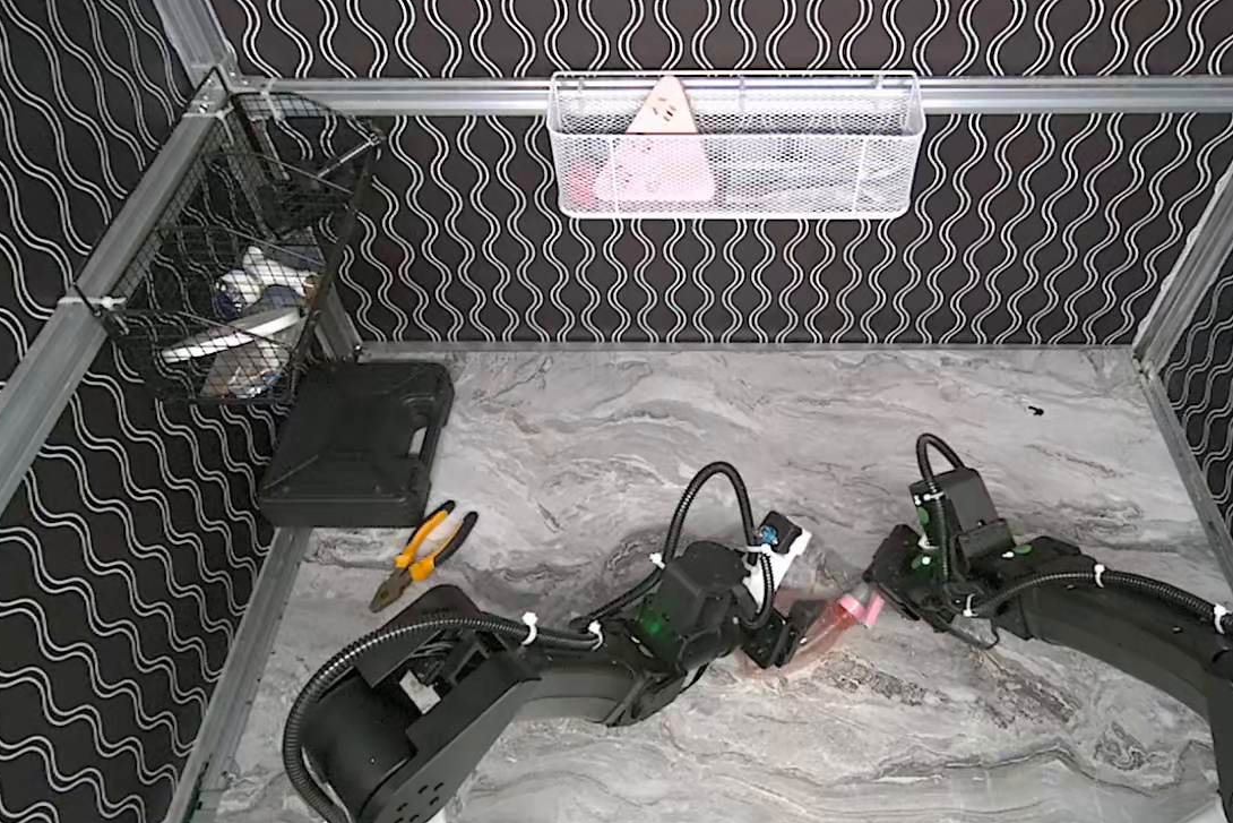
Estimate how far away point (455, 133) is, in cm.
102.1
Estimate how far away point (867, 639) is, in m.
0.95
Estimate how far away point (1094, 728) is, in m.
0.89
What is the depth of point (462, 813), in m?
0.83
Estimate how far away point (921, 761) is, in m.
0.86
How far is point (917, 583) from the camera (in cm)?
80.6
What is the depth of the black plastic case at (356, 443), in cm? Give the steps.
Actual span: about 19.4 cm
Edge pixels: (275, 443), (437, 443)
Span in pixels = 437 - 275 = 162 px
Focal length: about 840 px
Distance from the camera = focal length * actual span / span in pixels = 840 * 19.4 / 162 = 100.6 cm
